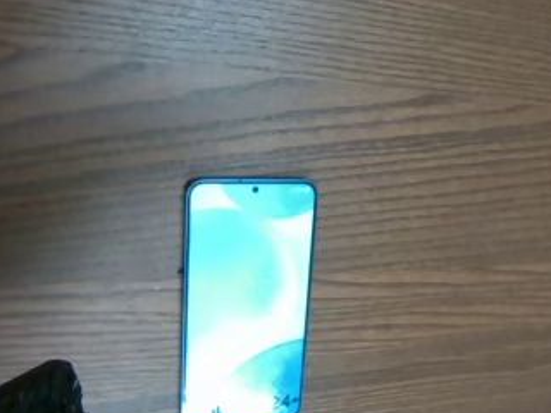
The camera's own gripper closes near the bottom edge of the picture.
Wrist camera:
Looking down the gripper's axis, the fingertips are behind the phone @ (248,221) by 0.209 meters.
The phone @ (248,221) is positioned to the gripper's left.
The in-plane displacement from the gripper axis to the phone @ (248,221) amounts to 0.061 meters to the left and 0.081 meters down.
